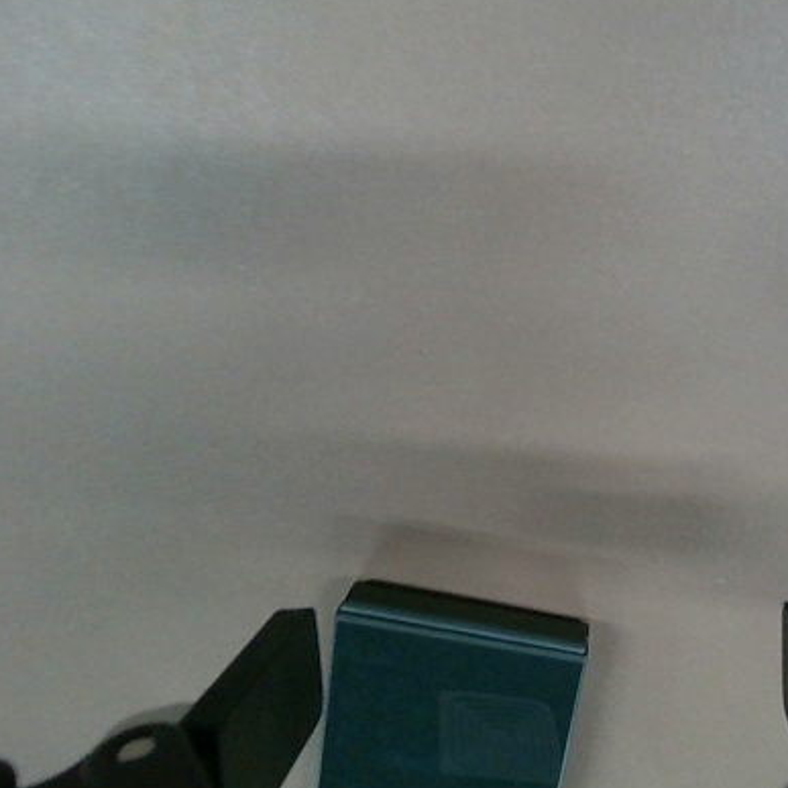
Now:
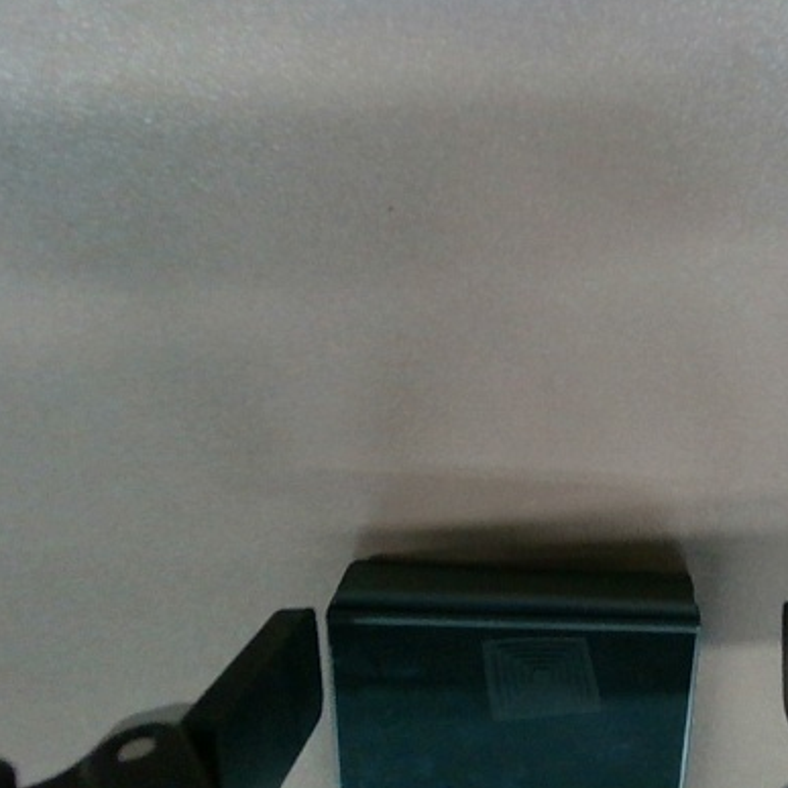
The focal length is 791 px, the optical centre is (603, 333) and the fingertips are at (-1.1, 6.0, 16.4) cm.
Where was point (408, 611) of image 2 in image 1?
[401, 622]
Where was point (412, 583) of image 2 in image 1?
[406, 602]
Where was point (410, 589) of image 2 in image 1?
[404, 606]
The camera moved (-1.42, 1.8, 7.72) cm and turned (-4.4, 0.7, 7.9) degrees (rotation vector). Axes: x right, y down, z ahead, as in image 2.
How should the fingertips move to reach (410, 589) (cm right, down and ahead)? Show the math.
In image 1: (404, 606)
Lens distortion: small
With the camera's turn undone = (404, 606) rotated by (4.4, -0.7, -7.9) degrees = (433, 565)
Disparity in y = 565 - 589 = -24 px
Pixels from centre = 565 - 333 = 232 px
Depth = (focal length · move down - pixels from centre · move ahead) / disparity = (791 · 1.8 - 232 · 7.72) / (-24) = (1423.8 - 1791.04) / (-24) = -367.24 / (-24) = 15.3 cm
Right of the camera = (x - centre x) · depth / focal length = (410 - 603) · 15.3 / 791 = -3.7 cm
Down from the camera = (y - centre y) · depth / focal length = (589 - 333) · 15.3 / 791 = 5.0 cm
From the fingertips = (right, down, depth) - fingertips = (-3.7, 5.0, 15.3) - (-1.1, 6.0, 16.4) = (-2.6, -1.0, -1.1) cm
Is that point where the fingertips would close? maybe
